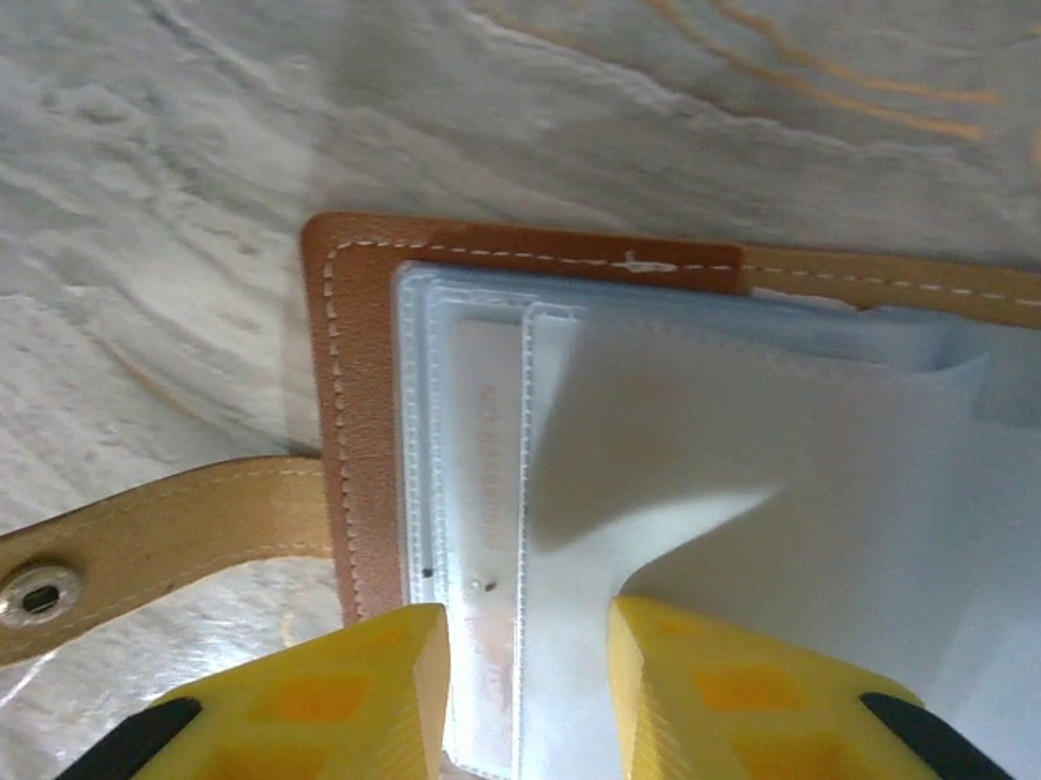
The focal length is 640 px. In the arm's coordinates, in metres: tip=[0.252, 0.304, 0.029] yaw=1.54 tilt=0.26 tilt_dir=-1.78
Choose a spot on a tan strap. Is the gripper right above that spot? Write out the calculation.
Tan strap: pixel (142, 543)
Spot straight below the gripper: (542, 595)
Error right in the picture ≈ -0.063 m
Error up in the picture ≈ 0.007 m
Picture right, in the arm's axes = (cos(yaw), sin(yaw)) = (cos(1.54), sin(1.54)) = (0.031, 1.000)
Picture up, in the arm's axes = (-sin(yaw), cos(yaw)) = (-1.000, 0.031)
Move = error right × picture right + error up × picture up = -0.063 × (0.031, 1.000) + 0.007 × (-1.000, 0.031) = (-0.009, -0.063) m
New position = tip + move = (0.252, 0.304) + (-0.009, -0.063) = (0.243, 0.241) m
Length of the move = √((-0.009)² + (-0.063)²) = 0.064 m
Lined up (within 0.02 m)? 0.064 ≥ 0.02, so no
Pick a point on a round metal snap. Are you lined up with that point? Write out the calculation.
Round metal snap: pixel (41, 592)
Spot straight below the gripper: (542, 595)
Error right in the picture ≈ -0.071 m
Error up in the picture ≈ 0.006 m
Picture right, in the arm's axes = (cos(yaw), sin(yaw)) = (cos(1.54), sin(1.54)) = (0.031, 1.000)
Picture up, in the arm's axes = (-sin(yaw), cos(yaw)) = (-1.000, 0.031)
Move = error right × picture right + error up × picture up = -0.071 × (0.031, 1.000) + 0.006 × (-1.000, 0.031) = (-0.008, -0.071) m
New position = tip + move = (0.252, 0.304) + (-0.008, -0.071) = (0.244, 0.233) m
Length of the move = √((-0.008)² + (-0.071)²) = 0.071 m
Lined up (within 0.02 m)? 0.071 ≥ 0.02, so no
